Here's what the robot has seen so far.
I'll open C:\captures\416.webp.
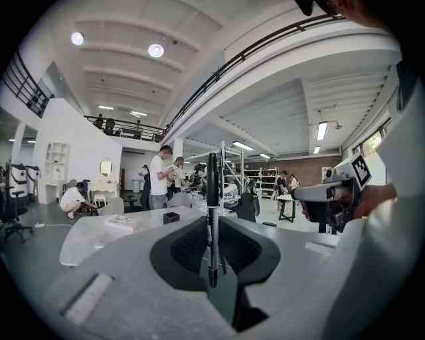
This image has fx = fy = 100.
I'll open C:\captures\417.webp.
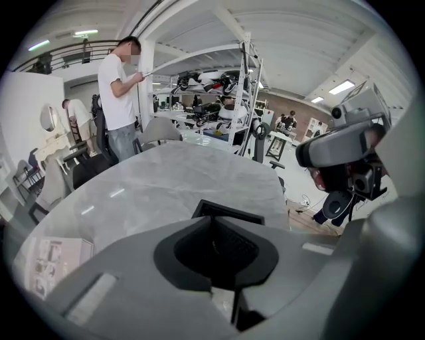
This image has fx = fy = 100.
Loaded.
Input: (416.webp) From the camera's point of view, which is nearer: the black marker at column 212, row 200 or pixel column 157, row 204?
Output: the black marker at column 212, row 200
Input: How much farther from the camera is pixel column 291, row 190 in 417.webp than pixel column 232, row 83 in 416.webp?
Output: 52 cm
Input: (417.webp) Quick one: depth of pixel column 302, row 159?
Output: approximately 8 cm
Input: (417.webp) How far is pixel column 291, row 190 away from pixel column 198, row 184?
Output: approximately 249 cm
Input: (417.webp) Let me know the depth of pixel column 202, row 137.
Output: approximately 194 cm
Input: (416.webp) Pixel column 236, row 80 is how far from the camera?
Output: approximately 133 cm
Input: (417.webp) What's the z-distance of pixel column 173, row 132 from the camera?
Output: approximately 110 cm
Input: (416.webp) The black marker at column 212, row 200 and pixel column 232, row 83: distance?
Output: approximately 200 cm
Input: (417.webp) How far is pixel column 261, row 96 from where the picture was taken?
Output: approximately 433 cm
